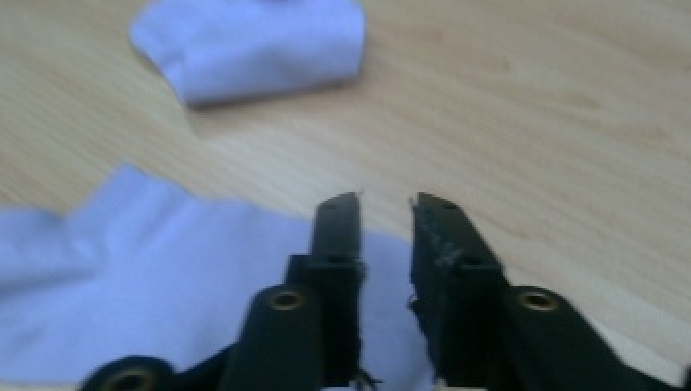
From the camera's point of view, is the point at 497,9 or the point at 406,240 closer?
the point at 406,240

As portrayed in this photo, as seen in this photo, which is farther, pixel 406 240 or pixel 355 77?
pixel 355 77

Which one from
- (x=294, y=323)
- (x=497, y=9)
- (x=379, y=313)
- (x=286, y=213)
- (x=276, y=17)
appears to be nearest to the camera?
(x=294, y=323)

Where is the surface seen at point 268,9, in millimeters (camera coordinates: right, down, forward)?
(-41, -99, 237)

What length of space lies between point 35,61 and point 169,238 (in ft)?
0.475

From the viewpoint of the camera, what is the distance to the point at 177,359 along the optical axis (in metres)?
0.160

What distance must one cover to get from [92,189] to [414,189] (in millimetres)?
148

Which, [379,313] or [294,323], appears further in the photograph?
[379,313]

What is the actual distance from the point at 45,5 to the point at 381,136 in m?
0.224

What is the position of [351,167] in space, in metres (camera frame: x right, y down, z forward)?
(0.003, -0.013, 0.210)

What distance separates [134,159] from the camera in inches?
8.23

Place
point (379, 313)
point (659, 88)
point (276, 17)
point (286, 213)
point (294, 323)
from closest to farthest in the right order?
point (294, 323), point (379, 313), point (286, 213), point (276, 17), point (659, 88)

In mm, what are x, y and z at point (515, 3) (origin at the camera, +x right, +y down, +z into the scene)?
(107, -121, 281)

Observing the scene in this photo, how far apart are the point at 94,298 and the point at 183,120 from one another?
9.6 centimetres

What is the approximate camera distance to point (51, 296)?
17.2cm

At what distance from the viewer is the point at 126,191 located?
0.197m

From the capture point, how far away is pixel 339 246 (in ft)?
0.270

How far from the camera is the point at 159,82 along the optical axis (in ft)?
0.777

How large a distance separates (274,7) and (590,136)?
0.177 m

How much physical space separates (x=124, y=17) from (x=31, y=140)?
0.319 feet

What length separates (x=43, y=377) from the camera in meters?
0.156

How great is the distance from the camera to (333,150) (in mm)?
215

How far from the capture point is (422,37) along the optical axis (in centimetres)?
26.1
